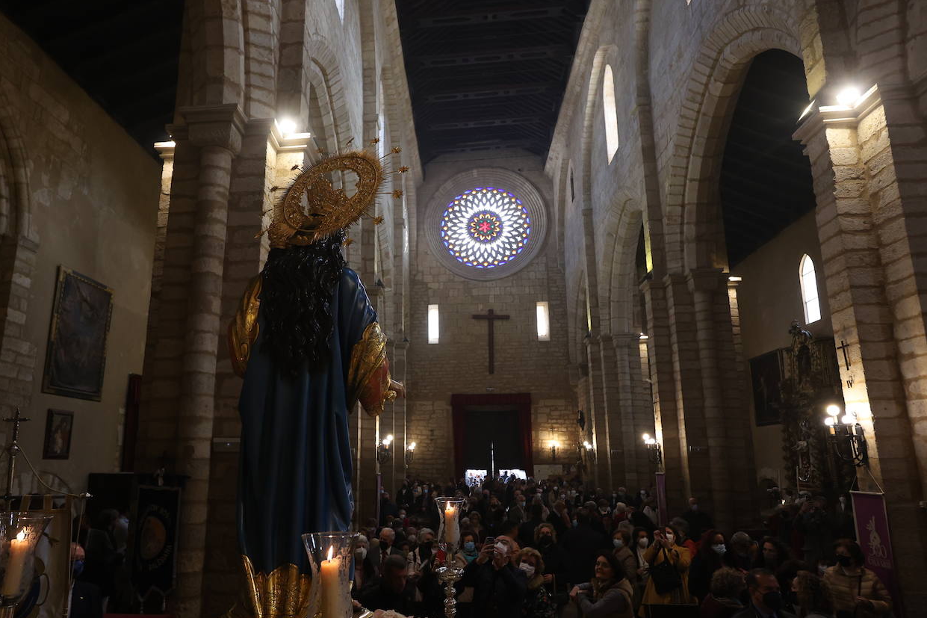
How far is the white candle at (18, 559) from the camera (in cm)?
159.5
